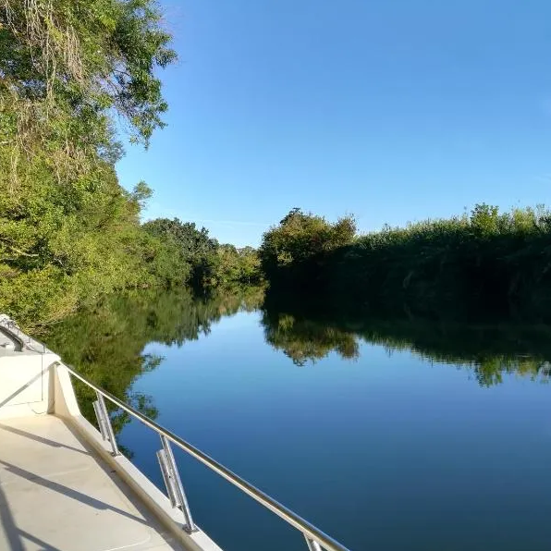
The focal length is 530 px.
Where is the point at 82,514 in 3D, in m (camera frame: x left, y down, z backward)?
(1.12, 1.39, -3.09)

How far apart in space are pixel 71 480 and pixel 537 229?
97.0 ft

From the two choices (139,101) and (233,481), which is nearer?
(233,481)

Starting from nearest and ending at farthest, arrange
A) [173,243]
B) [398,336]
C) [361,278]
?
[398,336] < [361,278] < [173,243]

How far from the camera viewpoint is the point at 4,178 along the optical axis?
10139 mm

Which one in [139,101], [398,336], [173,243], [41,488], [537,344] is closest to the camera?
[41,488]

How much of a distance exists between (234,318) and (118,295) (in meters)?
19.1

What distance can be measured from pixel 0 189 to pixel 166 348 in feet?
26.3

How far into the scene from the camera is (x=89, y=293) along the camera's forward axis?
1879 centimetres

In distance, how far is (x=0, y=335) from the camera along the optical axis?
23.9ft

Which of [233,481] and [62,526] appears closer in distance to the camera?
[233,481]

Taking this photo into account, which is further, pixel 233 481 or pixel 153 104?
pixel 153 104

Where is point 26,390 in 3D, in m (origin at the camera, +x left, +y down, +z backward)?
(2.44, 1.13, -5.20)

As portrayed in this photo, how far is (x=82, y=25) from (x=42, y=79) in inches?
36.9

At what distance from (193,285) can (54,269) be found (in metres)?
56.2

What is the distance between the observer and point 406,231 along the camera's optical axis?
3824cm

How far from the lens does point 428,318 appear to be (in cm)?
2500

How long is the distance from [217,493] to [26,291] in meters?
9.63

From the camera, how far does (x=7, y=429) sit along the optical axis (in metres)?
4.80

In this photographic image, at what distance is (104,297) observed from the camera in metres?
36.6

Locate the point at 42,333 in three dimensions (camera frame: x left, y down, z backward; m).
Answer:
(7.62, 1.89, -17.35)

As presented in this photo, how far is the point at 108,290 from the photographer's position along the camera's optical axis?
20.8 meters

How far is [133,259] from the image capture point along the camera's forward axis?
40.6 metres
